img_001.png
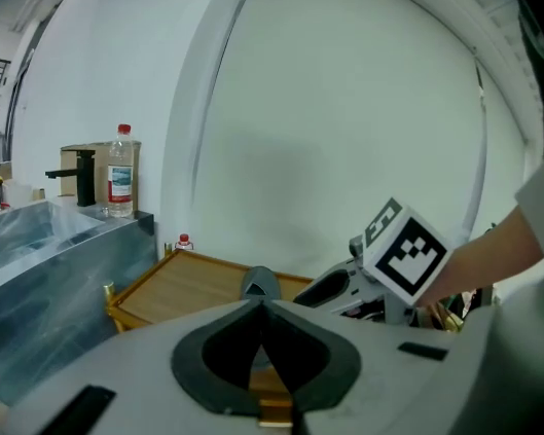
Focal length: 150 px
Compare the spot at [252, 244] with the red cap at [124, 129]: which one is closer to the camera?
Comparing the spot at [252, 244] with the red cap at [124, 129], the nearer to the camera is the red cap at [124, 129].
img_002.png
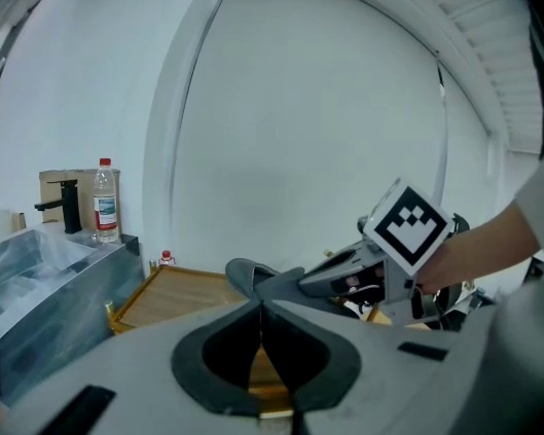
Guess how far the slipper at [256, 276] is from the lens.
The z-distance from the camera to the slipper at [256, 276] is 27.1 cm.
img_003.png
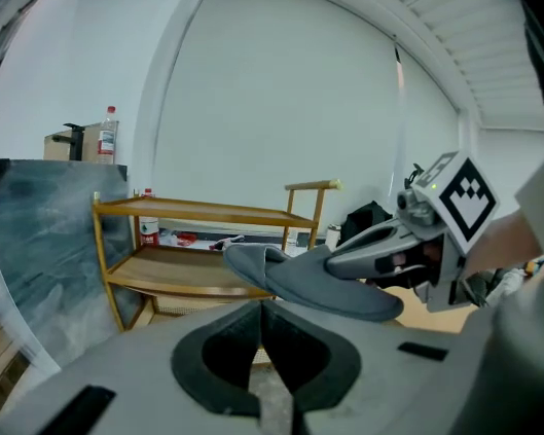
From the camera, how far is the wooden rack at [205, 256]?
Seen from the camera, the wooden rack at [205, 256] lies at a depth of 62.7 cm.
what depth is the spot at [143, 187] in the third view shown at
By my estimate, the spot at [143, 187] in the third view shown is 57.6 cm from the camera.
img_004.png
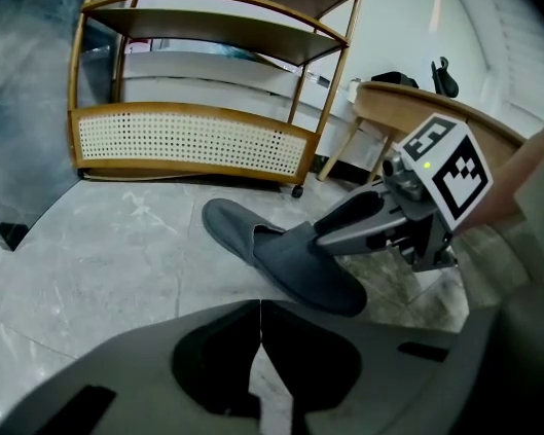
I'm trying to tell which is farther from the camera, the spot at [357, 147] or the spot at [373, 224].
In terms of distance to the camera, between the spot at [357, 147] and the spot at [373, 224] the larger belongs to the spot at [357, 147].
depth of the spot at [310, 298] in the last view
Relative to the camera, the spot at [310, 298] in the last view sits at a depth of 19.5 cm.
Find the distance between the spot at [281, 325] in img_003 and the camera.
In camera coordinates, the spot at [281, 325] in img_003 has a depth of 8.0 cm.
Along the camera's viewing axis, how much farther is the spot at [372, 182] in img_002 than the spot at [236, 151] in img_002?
The spot at [372, 182] in img_002 is more remote from the camera than the spot at [236, 151] in img_002 by 17.7 cm.
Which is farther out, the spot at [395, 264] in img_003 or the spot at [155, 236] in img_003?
Between the spot at [395, 264] in img_003 and the spot at [155, 236] in img_003, the one lying at greater depth is the spot at [155, 236] in img_003.
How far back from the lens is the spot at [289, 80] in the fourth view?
The spot at [289, 80] in the fourth view sits 49.0 cm from the camera.
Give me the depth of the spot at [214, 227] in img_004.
The camera's distance to the spot at [214, 227] in img_004 comes out to 25.8 cm.
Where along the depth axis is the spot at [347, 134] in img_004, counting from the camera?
The estimated depth of the spot at [347, 134] in img_004 from the camera is 60.4 cm.
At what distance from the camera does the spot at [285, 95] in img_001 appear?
The spot at [285, 95] in img_001 lies at roughly 48.4 cm from the camera.
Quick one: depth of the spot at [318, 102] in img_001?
The spot at [318, 102] in img_001 appears at a camera distance of 49.6 cm.
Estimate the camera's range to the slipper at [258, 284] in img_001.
Relative to the camera, the slipper at [258, 284] in img_001 sits at a depth of 36.0 cm.
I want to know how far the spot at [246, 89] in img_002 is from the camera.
The spot at [246, 89] in img_002 is at a depth of 52.4 cm.
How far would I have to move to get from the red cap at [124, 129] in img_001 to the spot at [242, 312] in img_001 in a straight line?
The straight-line distance between the red cap at [124, 129] in img_001 and the spot at [242, 312] in img_001 is 46.2 cm.
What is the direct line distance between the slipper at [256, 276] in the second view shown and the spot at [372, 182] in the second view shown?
Going straight from the slipper at [256, 276] in the second view shown to the spot at [372, 182] in the second view shown covers 79.9 cm.
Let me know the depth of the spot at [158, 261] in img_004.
Looking through the camera, the spot at [158, 261] in img_004 is about 18.8 cm away.
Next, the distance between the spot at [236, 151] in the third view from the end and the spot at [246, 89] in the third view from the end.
Measured point to point, the spot at [236, 151] in the third view from the end and the spot at [246, 89] in the third view from the end are 27.0 cm apart.
